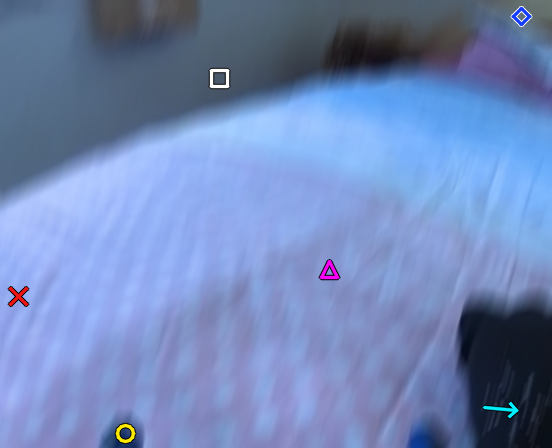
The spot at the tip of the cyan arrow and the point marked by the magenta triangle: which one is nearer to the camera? the spot at the tip of the cyan arrow
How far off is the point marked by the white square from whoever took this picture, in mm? about 1420 mm
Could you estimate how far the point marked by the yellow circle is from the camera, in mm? about 90 mm
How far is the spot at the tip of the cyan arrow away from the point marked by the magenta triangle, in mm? about 139 mm
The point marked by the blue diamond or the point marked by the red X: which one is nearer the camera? the point marked by the red X
